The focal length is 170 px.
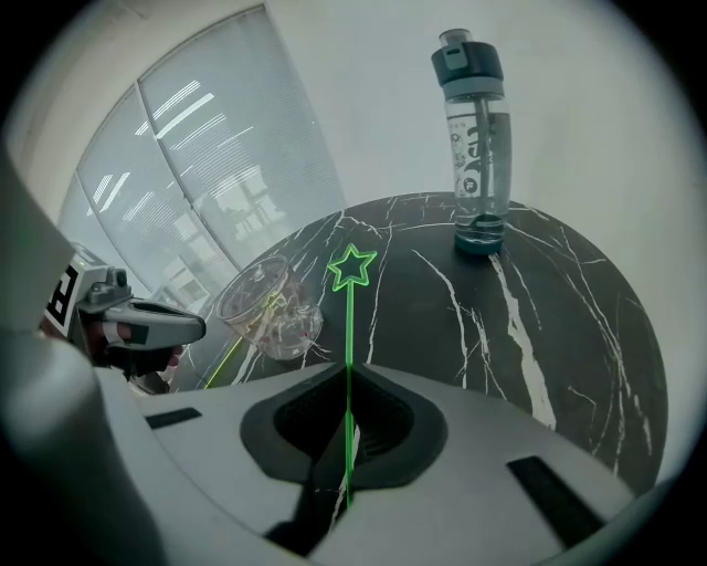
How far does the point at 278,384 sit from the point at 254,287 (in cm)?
15.6

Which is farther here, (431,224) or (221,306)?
(431,224)

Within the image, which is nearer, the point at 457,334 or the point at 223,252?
the point at 457,334

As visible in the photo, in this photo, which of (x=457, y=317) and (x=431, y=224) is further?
(x=431, y=224)

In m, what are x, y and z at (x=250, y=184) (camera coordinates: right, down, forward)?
(-0.735, -0.701, 0.989)

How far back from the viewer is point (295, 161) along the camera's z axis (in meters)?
0.99

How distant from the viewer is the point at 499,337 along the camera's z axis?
0.386 feet

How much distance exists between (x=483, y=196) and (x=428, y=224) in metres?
0.15

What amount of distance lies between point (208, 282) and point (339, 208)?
54.89 inches

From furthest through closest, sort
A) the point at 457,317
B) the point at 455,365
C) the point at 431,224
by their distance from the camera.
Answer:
the point at 431,224
the point at 457,317
the point at 455,365

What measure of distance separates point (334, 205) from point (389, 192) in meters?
0.44

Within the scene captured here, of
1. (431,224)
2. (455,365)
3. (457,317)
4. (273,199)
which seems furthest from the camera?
(273,199)

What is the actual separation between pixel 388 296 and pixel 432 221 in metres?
0.20

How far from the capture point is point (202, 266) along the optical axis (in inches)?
47.08

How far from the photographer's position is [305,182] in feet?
3.59

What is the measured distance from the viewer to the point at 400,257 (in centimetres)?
24.8

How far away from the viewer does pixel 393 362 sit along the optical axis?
14.0cm

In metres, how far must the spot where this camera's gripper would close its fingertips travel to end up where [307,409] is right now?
0.05

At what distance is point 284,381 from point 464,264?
0.755 feet

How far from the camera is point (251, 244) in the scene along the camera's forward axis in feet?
4.06

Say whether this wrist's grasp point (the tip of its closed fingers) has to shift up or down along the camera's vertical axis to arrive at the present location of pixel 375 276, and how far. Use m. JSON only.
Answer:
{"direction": "up", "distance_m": 0.059}

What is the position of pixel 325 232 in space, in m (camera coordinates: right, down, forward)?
(-0.070, -0.127, 0.421)

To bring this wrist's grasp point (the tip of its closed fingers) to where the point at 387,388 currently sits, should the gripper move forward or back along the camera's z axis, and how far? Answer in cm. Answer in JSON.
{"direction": "back", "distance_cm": 3.7}

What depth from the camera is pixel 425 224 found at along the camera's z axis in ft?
0.97

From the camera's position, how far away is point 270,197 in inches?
42.72

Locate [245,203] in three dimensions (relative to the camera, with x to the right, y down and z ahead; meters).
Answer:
(-0.796, -0.579, 1.056)

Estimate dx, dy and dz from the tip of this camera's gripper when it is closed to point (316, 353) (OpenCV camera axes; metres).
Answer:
(-0.032, 0.026, 0.065)
